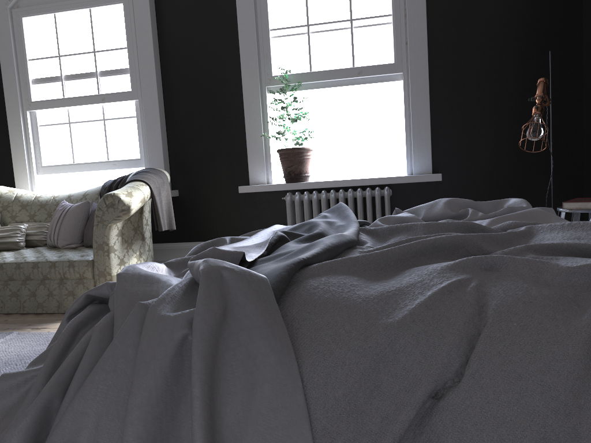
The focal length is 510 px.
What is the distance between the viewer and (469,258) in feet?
4.64

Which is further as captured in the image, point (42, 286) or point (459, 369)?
point (42, 286)

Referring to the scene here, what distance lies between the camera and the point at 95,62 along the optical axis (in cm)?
554

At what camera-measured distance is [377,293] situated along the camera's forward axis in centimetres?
133

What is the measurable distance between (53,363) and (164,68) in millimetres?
4752

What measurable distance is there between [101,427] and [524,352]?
37.4 inches

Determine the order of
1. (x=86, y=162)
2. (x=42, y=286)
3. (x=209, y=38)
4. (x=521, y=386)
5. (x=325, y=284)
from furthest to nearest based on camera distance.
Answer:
1. (x=86, y=162)
2. (x=209, y=38)
3. (x=42, y=286)
4. (x=325, y=284)
5. (x=521, y=386)

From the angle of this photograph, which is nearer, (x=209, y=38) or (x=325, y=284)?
(x=325, y=284)

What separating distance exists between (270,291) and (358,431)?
0.39 metres

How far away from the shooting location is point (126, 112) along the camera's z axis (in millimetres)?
5606

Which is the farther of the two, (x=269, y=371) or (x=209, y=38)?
(x=209, y=38)

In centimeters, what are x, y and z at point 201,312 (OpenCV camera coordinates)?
(-22, 19, 117)

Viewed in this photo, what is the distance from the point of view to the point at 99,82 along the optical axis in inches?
219

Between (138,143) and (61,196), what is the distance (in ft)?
3.21

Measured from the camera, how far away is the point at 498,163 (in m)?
4.97

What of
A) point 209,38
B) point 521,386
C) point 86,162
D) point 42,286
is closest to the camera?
point 521,386

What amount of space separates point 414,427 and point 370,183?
154 inches

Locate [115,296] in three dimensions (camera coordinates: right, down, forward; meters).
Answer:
(-0.48, 0.17, 1.38)

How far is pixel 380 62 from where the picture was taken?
16.4 ft

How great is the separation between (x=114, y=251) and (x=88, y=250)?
1.59 ft

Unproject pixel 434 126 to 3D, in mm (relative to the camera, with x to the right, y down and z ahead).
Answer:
(1367, -1036, 5040)

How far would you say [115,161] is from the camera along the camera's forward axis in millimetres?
5672

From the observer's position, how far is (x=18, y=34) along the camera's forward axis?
5656 millimetres
